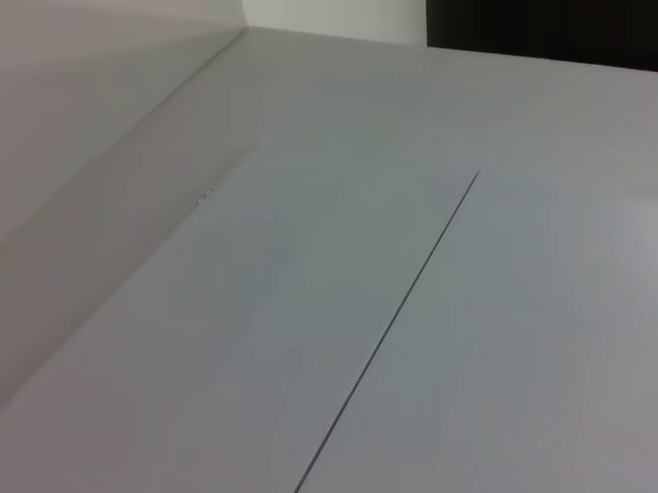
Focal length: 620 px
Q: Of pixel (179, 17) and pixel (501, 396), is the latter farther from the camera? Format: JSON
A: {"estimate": false}
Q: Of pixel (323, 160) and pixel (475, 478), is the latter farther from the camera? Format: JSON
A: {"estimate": false}
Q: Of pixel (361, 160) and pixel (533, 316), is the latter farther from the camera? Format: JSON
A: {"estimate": false}
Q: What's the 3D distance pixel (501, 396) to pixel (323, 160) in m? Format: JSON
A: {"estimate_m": 0.51}
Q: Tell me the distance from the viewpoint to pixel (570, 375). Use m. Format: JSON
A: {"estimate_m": 0.69}
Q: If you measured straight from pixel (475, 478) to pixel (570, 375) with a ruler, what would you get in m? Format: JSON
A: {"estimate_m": 0.16}
